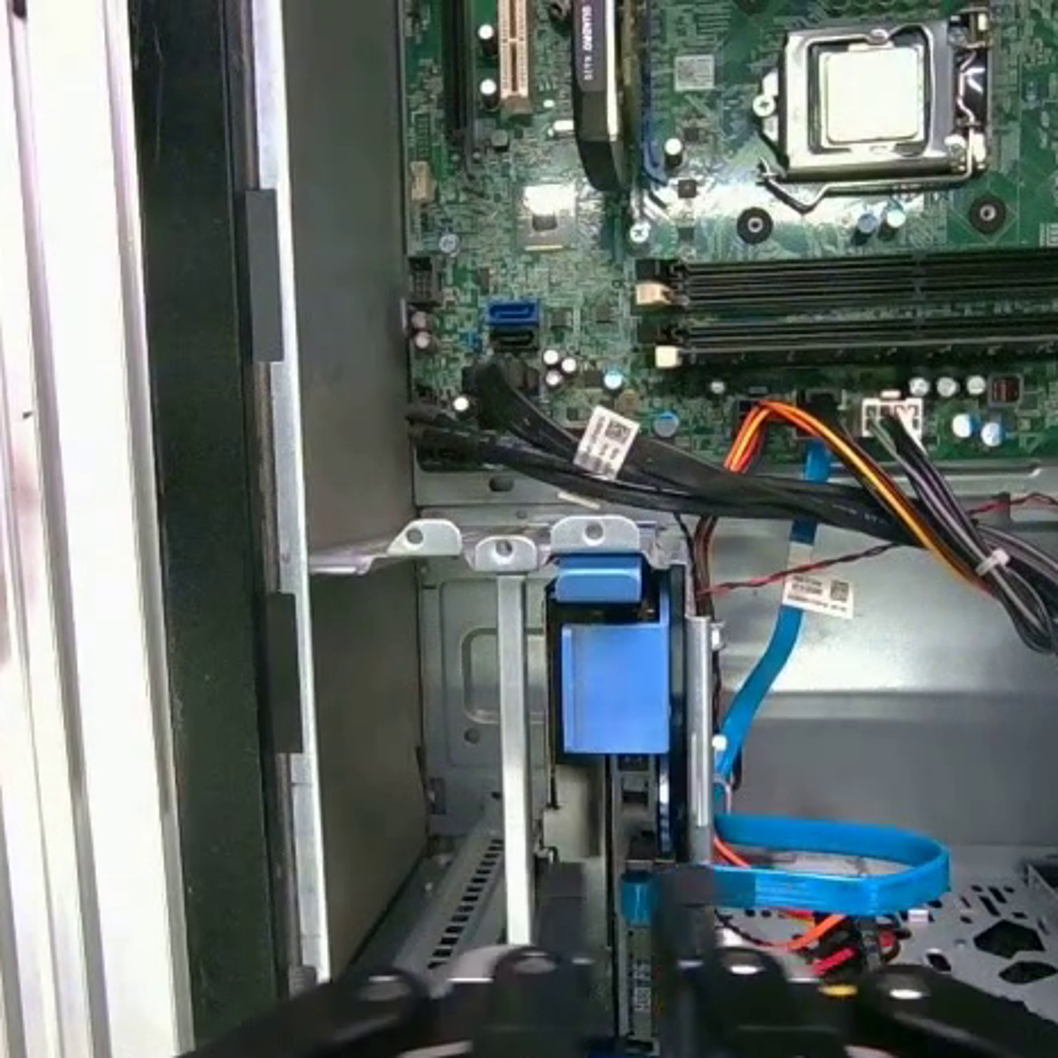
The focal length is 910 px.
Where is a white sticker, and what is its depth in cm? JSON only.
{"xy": [606, 442], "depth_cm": 24.7}
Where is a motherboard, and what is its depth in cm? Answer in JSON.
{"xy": [854, 210], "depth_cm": 30.0}
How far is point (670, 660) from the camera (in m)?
0.183
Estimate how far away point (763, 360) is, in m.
0.299
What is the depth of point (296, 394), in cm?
17.4
